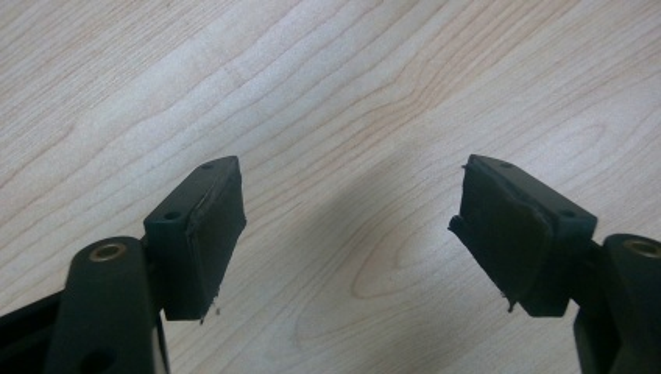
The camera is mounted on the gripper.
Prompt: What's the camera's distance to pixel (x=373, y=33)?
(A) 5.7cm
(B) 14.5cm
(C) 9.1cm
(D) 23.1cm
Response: B

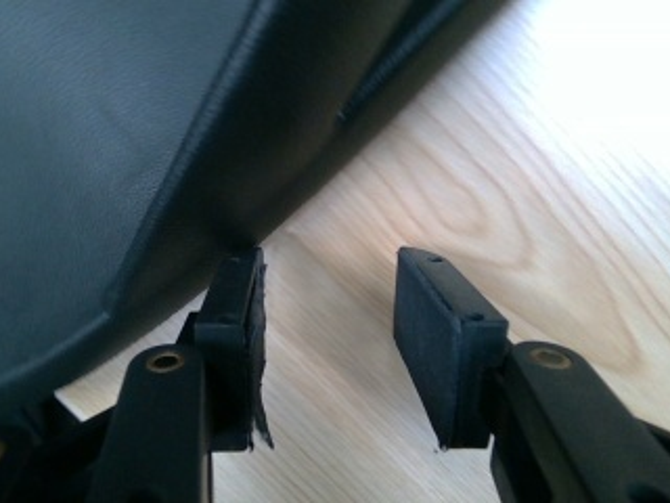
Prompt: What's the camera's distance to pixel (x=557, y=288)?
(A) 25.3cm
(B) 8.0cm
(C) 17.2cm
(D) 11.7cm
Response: D

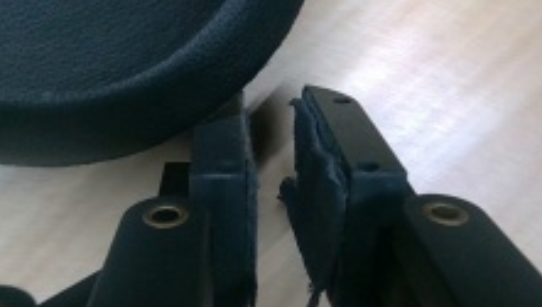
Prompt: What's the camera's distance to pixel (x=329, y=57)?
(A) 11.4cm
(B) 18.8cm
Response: A

